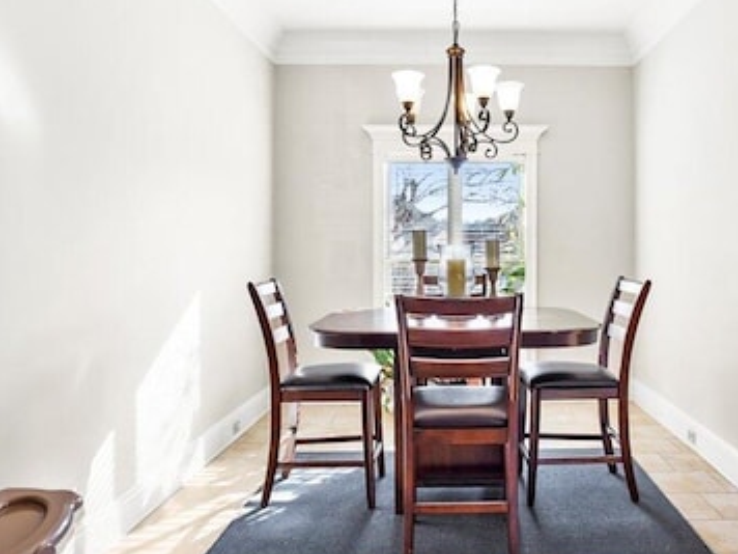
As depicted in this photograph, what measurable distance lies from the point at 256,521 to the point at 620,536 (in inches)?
59.9

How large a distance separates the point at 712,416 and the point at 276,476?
2.29 metres

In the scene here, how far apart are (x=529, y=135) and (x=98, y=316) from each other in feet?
11.4

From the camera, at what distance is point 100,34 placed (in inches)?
109

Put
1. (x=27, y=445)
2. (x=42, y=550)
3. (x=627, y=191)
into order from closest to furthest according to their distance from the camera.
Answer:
(x=42, y=550) → (x=27, y=445) → (x=627, y=191)

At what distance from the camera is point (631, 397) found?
505cm

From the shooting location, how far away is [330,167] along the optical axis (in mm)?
5327

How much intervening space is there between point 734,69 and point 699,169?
66 cm

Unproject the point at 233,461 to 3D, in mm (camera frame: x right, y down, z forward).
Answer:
(-718, 1003, 3969)

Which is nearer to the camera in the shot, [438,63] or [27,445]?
[27,445]

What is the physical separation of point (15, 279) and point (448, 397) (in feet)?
4.96

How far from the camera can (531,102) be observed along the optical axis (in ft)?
16.9

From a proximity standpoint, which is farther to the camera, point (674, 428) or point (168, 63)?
point (674, 428)

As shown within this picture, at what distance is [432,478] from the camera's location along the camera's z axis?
2972 millimetres

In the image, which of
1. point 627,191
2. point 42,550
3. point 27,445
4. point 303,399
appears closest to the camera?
point 42,550

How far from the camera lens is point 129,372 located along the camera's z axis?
120 inches

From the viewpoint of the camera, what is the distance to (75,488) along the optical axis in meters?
2.64

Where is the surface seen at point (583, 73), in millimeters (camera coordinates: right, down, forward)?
(1647, -1556, 5105)

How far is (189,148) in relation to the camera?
3698 millimetres

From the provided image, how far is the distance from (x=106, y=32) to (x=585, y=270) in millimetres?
3672

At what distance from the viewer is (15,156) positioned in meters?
2.26

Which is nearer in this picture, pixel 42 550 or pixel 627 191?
pixel 42 550

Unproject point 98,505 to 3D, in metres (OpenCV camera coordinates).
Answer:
(-1.00, 0.86, 2.82)
